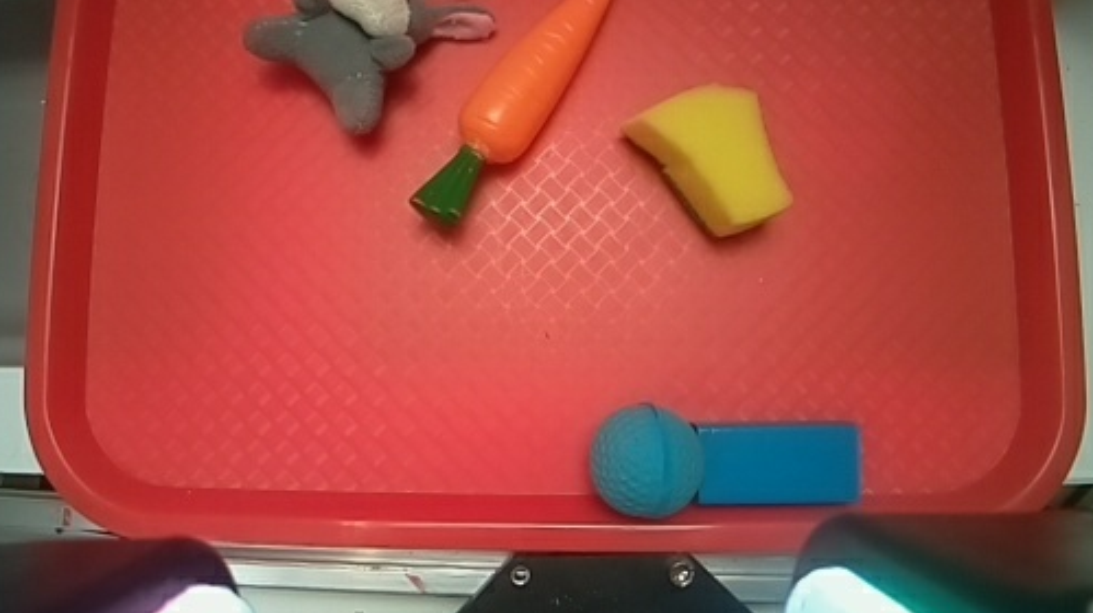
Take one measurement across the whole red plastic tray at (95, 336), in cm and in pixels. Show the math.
True size ≈ 37.9 cm
Edges: (39, 175), (1066, 182)
Size in the image = sqrt((1066 - 39)^2 + (182 - 175)^2) = 1027 px
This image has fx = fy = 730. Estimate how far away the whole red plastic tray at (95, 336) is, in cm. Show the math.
Distance = focal length * true size / size in the image = 730 * 37.9 / 1027 = 26.9 cm
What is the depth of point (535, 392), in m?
0.259
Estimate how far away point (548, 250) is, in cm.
26.4
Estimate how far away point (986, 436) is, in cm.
25.6
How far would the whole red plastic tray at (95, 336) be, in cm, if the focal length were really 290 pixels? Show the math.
Distance = focal length * true size / size in the image = 290 * 37.9 / 1027 = 10.7 cm
